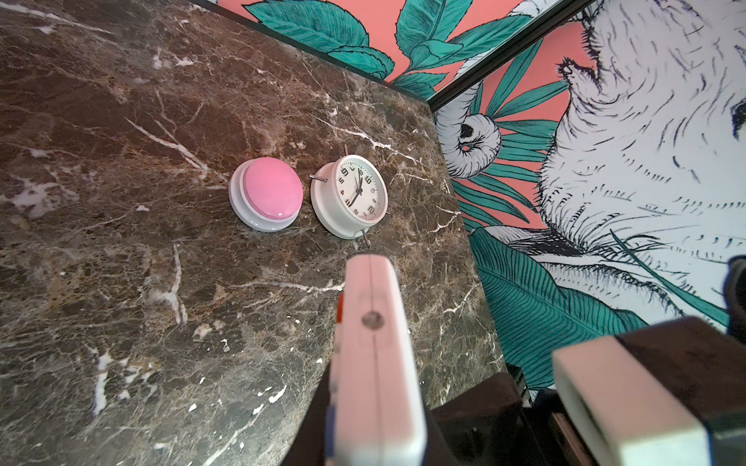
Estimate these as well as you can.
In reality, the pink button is 68 mm wide.
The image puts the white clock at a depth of 372 mm.
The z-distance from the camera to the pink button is 304 mm.
